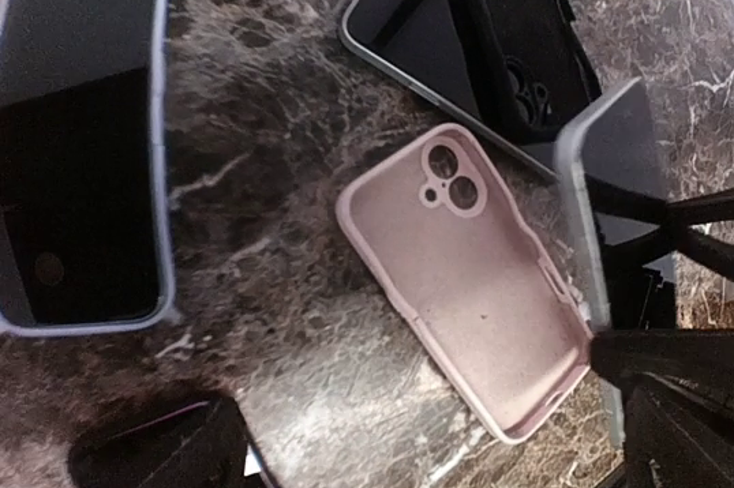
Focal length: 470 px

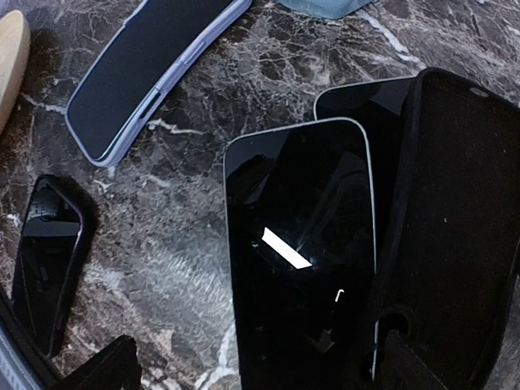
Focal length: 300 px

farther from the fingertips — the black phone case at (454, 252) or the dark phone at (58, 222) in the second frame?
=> dark phone
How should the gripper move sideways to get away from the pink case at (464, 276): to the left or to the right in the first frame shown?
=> left
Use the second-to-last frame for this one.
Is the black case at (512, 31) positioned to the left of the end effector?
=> no
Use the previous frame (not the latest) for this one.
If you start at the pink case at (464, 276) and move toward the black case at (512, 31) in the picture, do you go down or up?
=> up
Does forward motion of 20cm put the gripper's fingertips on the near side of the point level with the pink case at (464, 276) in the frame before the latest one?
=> no
